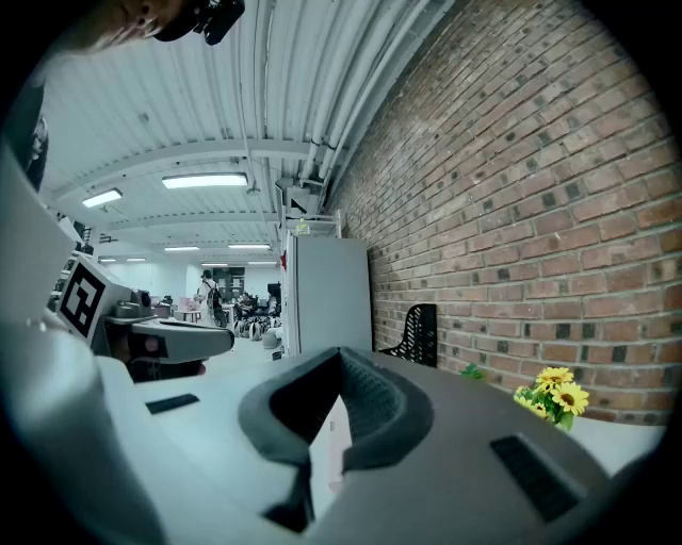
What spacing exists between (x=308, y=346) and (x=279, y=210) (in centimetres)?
252.2

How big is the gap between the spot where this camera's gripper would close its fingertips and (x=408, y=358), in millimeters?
629

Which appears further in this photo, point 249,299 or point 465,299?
point 249,299

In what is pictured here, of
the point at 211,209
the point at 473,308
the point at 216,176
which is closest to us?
the point at 473,308

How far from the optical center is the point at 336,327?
982 millimetres

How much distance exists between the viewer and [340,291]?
1021 mm

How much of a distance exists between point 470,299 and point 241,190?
3207mm

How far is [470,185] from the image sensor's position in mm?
454

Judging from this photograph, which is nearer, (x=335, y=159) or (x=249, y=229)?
(x=335, y=159)

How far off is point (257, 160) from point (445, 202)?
89.43 inches

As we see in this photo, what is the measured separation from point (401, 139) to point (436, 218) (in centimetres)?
57.9

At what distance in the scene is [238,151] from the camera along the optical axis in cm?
135.0

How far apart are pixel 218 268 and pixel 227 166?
10.323 feet

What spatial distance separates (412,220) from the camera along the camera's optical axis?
76.9 cm

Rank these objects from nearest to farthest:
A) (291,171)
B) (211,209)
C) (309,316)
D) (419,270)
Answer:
(419,270) < (309,316) < (291,171) < (211,209)

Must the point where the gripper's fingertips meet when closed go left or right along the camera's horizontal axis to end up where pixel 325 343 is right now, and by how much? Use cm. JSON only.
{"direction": "left", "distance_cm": 8.2}

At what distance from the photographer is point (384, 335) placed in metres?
1.027

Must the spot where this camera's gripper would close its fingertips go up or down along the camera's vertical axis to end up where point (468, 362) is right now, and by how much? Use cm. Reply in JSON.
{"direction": "down", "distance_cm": 29.4}

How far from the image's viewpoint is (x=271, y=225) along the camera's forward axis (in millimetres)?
3449

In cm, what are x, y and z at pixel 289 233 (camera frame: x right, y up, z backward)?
(-31.0, 23.0, -94.9)

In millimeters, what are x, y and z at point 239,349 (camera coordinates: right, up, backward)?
(-2083, -1632, -2822)

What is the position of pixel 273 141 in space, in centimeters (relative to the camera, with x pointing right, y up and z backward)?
(-76.5, 149.7, -147.4)

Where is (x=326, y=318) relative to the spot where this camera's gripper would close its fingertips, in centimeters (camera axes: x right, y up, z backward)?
(-7.5, -24.3, -86.4)

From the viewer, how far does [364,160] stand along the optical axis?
1222mm

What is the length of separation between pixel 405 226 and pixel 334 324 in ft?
2.358

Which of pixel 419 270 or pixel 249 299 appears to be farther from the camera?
pixel 249 299

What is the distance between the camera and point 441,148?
1.762ft
